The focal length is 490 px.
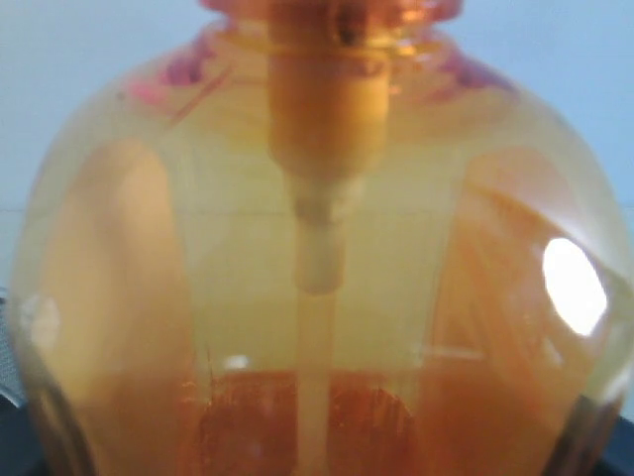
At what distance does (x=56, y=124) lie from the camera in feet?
1.323

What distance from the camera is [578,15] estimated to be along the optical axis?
37.6 cm

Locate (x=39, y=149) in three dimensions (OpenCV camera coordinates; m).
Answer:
(-0.232, -0.058, 0.414)

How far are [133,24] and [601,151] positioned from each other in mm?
407

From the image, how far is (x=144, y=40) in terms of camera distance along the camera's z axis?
14.66 inches

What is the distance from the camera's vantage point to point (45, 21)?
0.360 metres

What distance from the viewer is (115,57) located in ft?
1.237

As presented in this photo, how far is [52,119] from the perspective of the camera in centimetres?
40.1

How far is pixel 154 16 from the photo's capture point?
363mm

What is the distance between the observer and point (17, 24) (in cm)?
36.0

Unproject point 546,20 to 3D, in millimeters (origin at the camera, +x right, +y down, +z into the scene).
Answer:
(176, -151, 377)

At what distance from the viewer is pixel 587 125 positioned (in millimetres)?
426

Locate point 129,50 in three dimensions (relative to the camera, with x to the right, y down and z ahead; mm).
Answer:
(-142, -128, 375)
